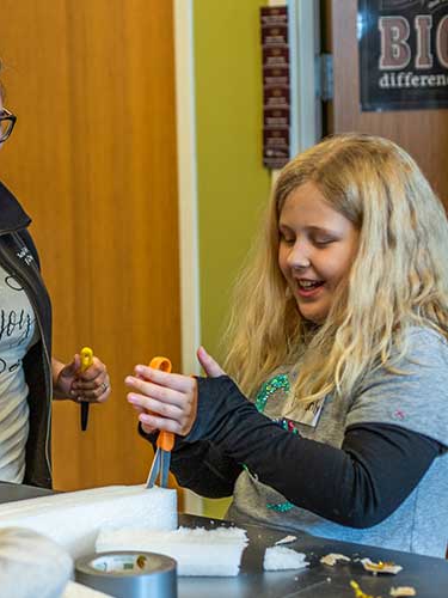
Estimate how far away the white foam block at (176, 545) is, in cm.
163.6
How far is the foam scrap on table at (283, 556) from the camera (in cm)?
164.6
